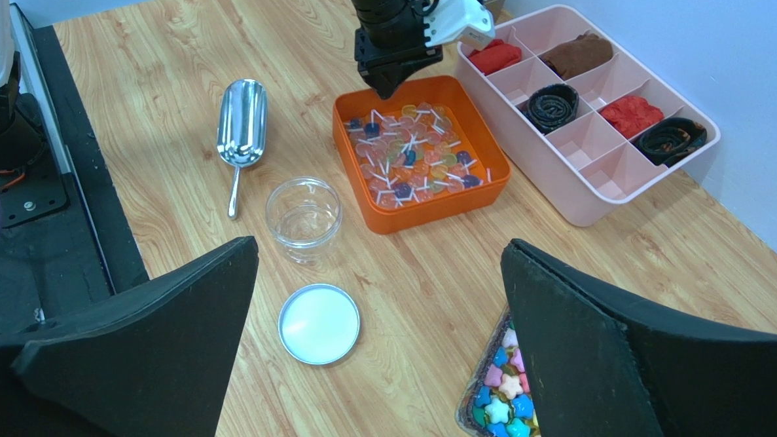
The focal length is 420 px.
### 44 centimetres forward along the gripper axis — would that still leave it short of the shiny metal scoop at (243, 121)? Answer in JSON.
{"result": false}

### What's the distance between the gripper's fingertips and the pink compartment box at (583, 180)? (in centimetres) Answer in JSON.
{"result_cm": 41.7}

